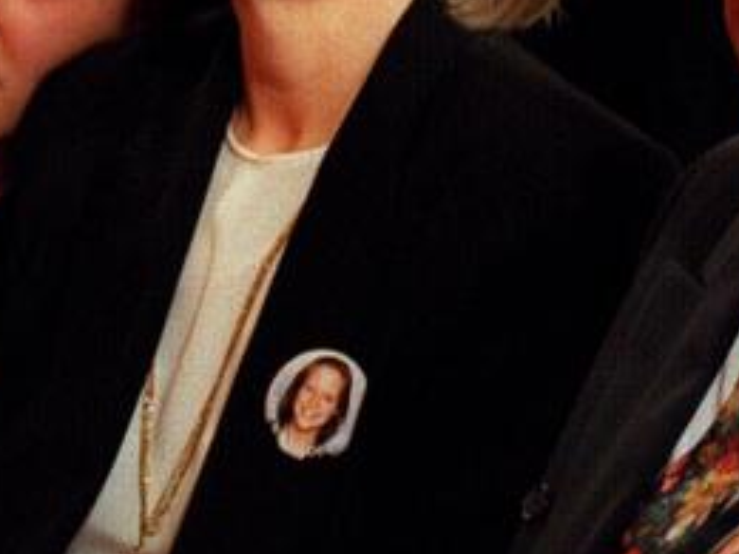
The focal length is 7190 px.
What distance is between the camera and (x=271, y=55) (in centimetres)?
563

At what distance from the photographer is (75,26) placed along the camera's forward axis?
611 cm

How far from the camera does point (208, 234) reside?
18.7 ft

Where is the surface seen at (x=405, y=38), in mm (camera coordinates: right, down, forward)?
(27, -183, 5515)

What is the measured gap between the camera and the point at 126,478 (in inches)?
221

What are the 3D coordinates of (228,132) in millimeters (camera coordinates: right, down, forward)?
(-113, -116, 5769)

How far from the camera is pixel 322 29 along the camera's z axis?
18.4 ft

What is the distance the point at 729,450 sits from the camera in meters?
4.82

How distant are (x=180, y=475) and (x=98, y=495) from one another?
0.10 metres

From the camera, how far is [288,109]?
18.6ft

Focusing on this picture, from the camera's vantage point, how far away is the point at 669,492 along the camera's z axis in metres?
4.88

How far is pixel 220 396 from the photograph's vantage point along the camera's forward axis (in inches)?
219

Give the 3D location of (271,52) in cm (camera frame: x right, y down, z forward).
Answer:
(-8, -18, 563)
